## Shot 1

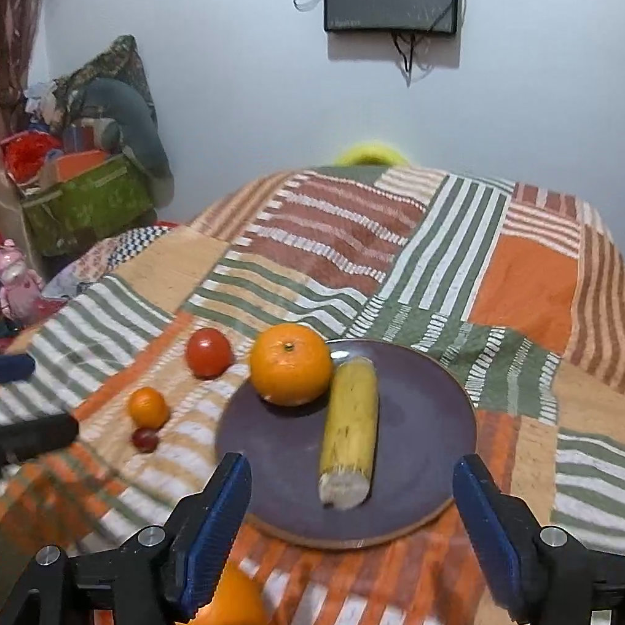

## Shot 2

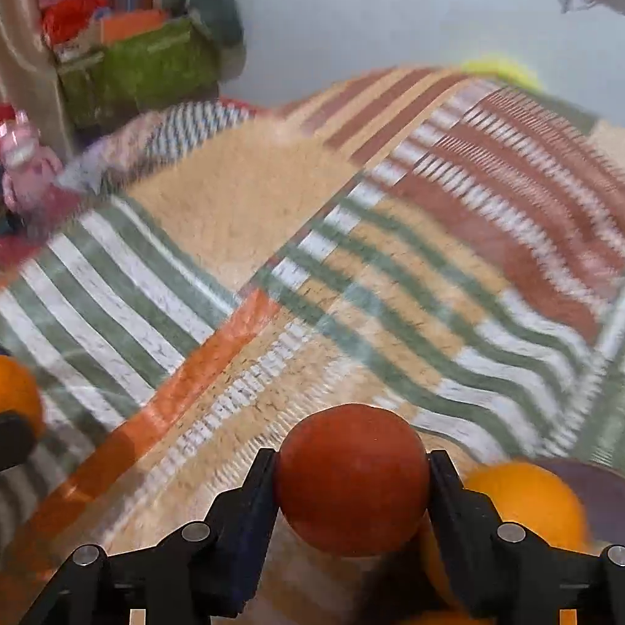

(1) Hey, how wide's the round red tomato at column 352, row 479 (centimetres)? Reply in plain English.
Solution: About 4.3 cm across.
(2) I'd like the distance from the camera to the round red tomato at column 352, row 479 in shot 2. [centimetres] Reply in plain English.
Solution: The round red tomato at column 352, row 479 in shot 2 sits about 9.4 cm away.
